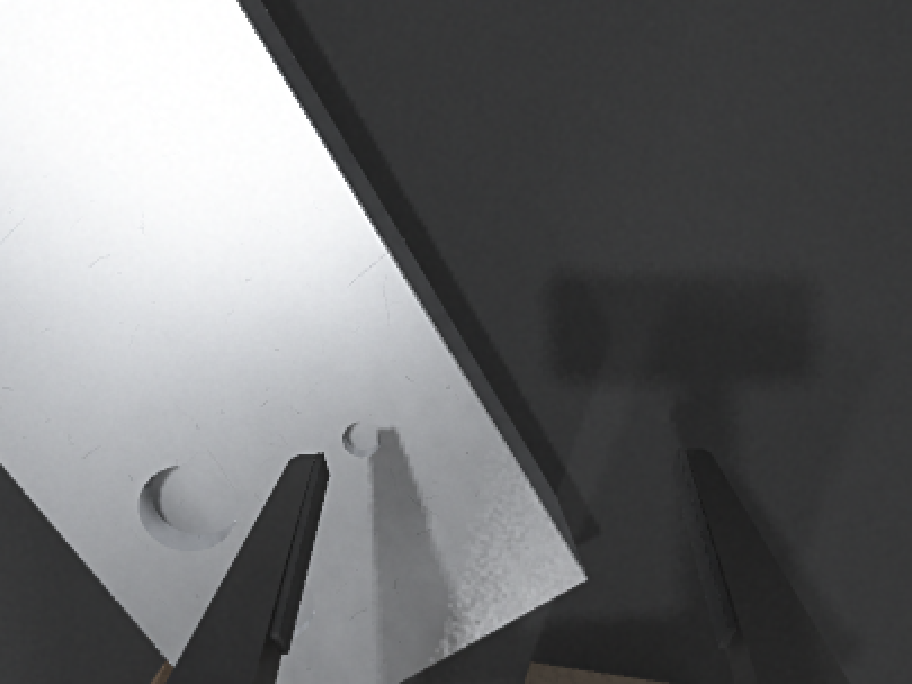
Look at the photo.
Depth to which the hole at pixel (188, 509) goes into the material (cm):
0.7
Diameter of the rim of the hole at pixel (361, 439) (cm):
0.9
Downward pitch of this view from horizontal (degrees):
74
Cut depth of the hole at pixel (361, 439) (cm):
0.4
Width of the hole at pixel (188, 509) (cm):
2.2
